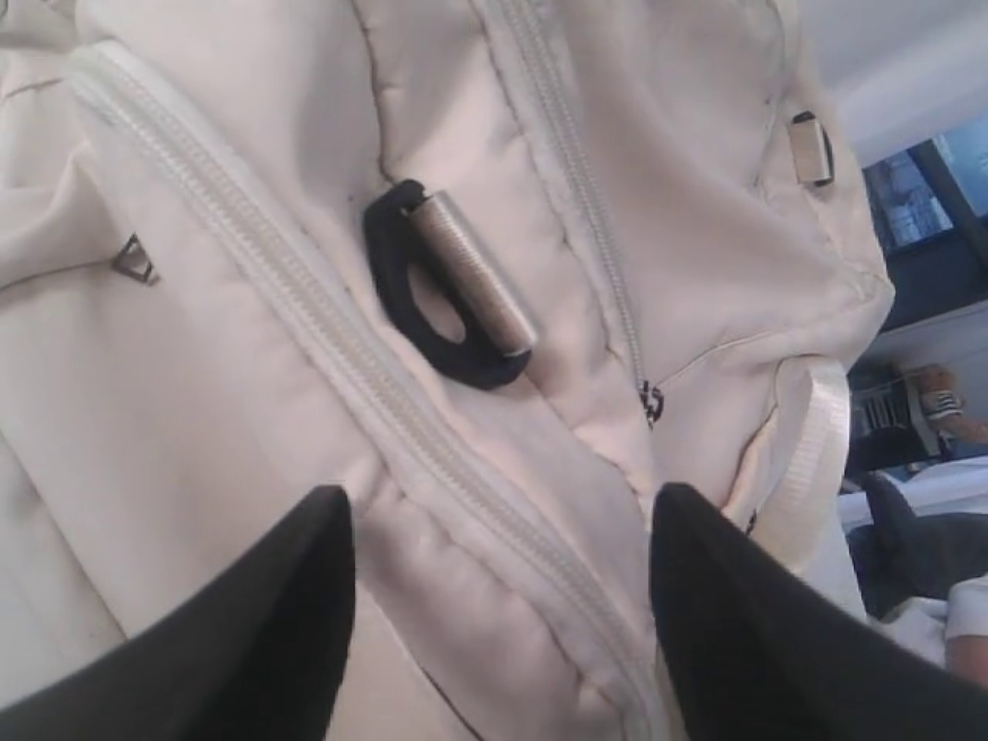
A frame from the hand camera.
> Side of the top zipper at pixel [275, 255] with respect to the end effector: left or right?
Left
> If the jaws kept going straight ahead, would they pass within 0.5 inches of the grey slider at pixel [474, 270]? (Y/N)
N
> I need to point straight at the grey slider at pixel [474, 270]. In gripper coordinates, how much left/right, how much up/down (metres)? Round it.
Left: 0.01 metres, up: 0.03 metres
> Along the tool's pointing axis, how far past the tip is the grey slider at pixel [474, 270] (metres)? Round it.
0.06 metres
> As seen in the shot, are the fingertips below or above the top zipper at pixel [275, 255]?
Below
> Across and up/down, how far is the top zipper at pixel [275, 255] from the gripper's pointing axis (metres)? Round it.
Left: 0.04 metres, up: 0.04 metres
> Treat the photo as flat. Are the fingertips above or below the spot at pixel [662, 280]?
Below
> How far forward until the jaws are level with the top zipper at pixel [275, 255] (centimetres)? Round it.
3 centimetres
